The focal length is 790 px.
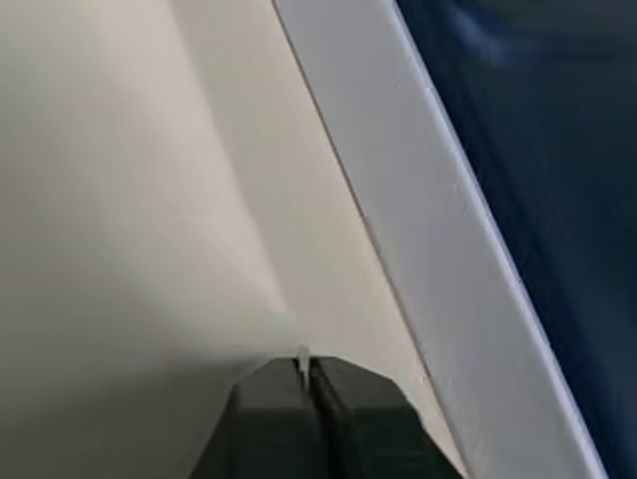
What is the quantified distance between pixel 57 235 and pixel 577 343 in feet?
0.262

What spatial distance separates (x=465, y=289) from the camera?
117 millimetres

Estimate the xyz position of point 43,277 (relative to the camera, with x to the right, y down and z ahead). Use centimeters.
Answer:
(-3.4, 0.5, 9.3)

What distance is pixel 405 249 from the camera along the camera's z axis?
0.121m

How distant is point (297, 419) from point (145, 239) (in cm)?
4.1

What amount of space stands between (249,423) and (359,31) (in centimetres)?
7.4

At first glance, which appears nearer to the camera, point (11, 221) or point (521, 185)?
point (11, 221)

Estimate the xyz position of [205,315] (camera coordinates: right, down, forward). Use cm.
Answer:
(-1.5, 1.0, 10.3)

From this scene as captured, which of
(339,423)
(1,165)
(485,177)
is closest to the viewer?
(339,423)

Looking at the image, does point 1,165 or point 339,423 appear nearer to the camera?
point 339,423

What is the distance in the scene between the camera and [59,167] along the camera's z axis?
10.1 cm

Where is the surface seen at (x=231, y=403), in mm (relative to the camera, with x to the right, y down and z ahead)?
(-9, 16, 77)

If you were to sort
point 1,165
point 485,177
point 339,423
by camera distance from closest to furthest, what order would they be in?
point 339,423
point 1,165
point 485,177

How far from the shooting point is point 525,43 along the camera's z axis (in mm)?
143

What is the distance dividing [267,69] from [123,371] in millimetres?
58

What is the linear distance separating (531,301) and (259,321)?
43 millimetres

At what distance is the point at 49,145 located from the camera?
10.1 centimetres

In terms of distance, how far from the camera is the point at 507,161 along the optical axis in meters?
0.129

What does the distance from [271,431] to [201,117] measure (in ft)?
0.205

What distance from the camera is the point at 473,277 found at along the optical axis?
11.7cm

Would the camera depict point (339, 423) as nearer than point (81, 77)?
Yes

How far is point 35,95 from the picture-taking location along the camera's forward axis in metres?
0.103

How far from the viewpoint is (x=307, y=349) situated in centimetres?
11.0
